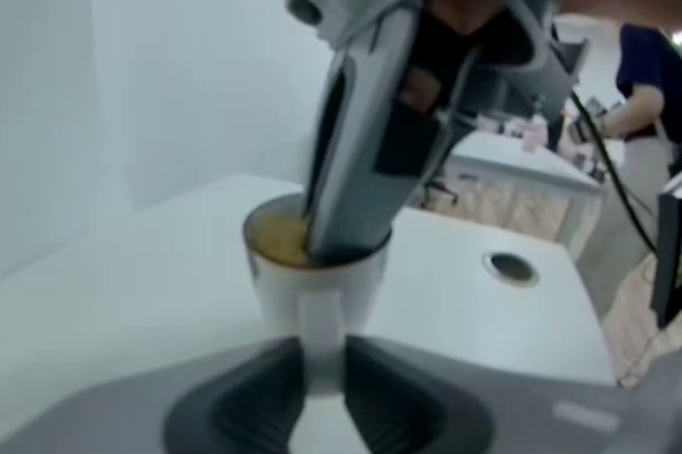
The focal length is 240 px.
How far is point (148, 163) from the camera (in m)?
0.510
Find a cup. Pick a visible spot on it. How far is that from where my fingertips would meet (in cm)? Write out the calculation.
Where the fingertips would meet: pixel (336, 327), depth ≈ 11.0 cm
Cup: pixel (290, 301), depth ≈ 11.9 cm
Ahead = object depth - fingertip depth = 11.9 - 11.0 = 0.9 cm
Right of the fingertips ≈ -2.2 cm
Down from the fingertips ≈ -1.0 cm
Distance = √(ahead² + right² + down²) = √(0.9² + (-2.2)² + (-1.0)²) = 2.6 cm
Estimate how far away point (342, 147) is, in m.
0.083
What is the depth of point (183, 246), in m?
0.281
